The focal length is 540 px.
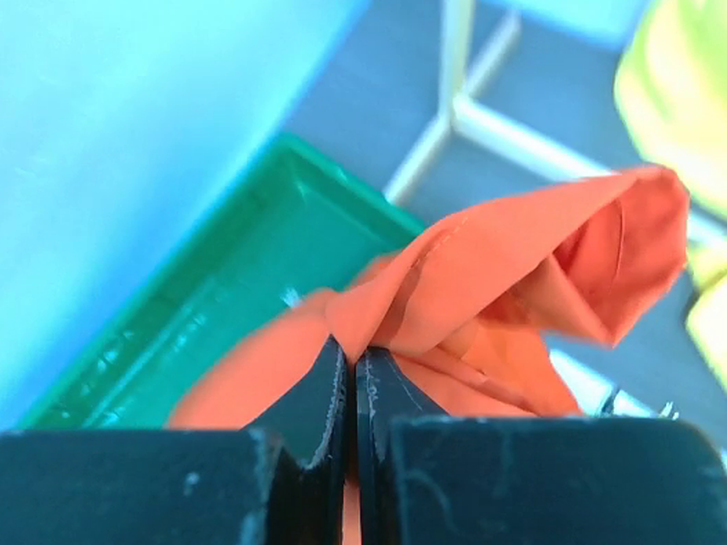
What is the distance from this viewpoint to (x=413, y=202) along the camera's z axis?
53.1cm

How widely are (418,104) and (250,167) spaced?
0.19 meters

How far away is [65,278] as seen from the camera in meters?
0.46

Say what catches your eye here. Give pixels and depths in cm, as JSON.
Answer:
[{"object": "shorts", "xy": [534, 261], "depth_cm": 11.5}]

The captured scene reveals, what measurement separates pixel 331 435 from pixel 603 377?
0.44 meters

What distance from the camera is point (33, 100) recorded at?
1.165 ft

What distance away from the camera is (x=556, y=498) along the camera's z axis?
0.102 ft

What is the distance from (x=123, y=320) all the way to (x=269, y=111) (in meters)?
0.27

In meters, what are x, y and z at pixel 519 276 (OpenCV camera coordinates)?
(0.033, 0.001, 0.115)

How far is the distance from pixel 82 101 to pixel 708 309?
520 mm

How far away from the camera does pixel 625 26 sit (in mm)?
550

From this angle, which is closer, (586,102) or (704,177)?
(704,177)

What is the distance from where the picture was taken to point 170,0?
1.345 feet

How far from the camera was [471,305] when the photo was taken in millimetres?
119

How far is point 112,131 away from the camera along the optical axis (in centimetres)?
42.4

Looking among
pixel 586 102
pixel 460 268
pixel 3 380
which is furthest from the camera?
pixel 586 102

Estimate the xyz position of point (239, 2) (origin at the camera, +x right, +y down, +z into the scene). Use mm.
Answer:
(-108, -235, 471)

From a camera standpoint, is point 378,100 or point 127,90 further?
point 378,100
